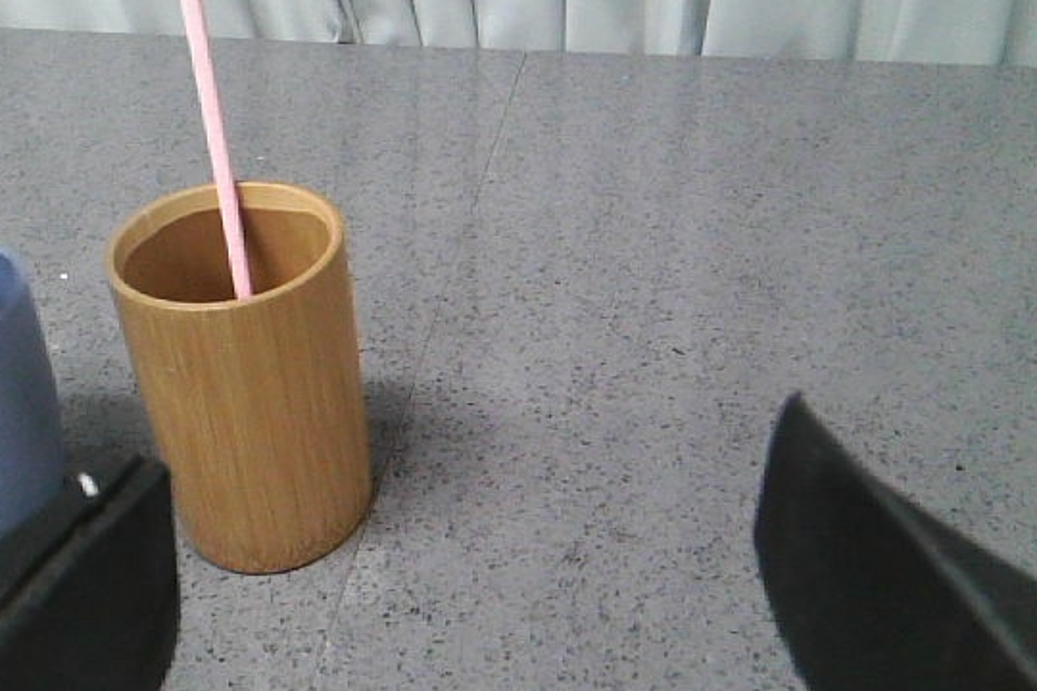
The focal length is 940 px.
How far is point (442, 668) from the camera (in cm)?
33.3
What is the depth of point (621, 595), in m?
0.354
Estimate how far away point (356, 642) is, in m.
0.343
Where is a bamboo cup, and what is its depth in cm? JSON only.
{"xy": [248, 381], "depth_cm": 31.3}
